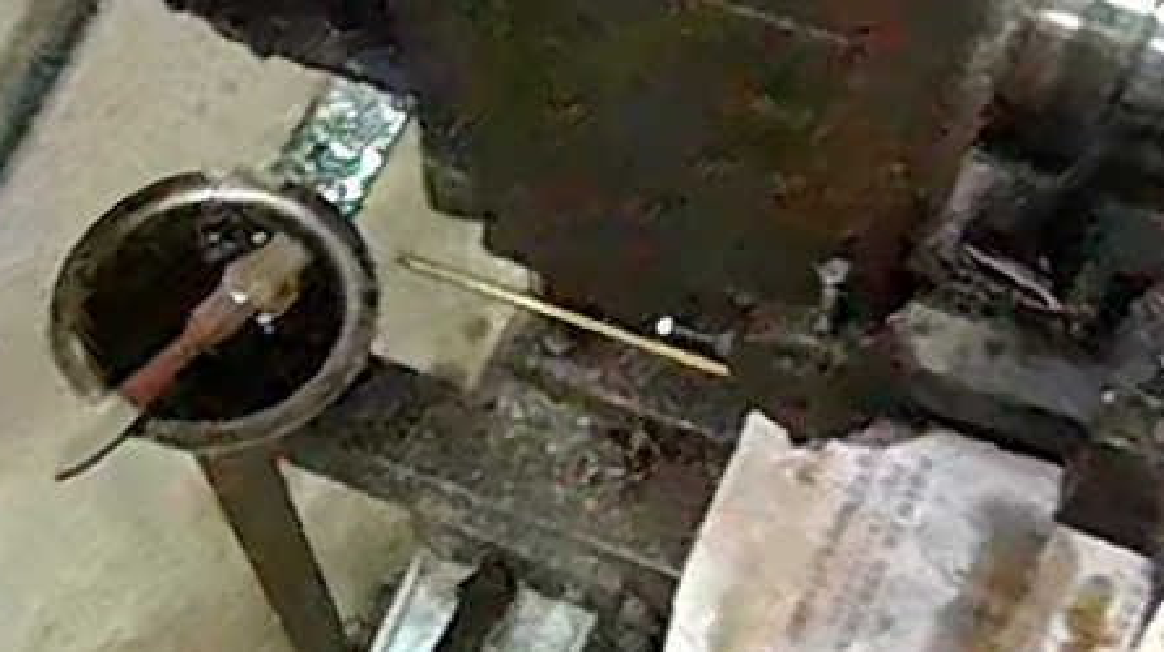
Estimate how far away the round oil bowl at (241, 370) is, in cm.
63.1
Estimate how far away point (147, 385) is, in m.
0.612
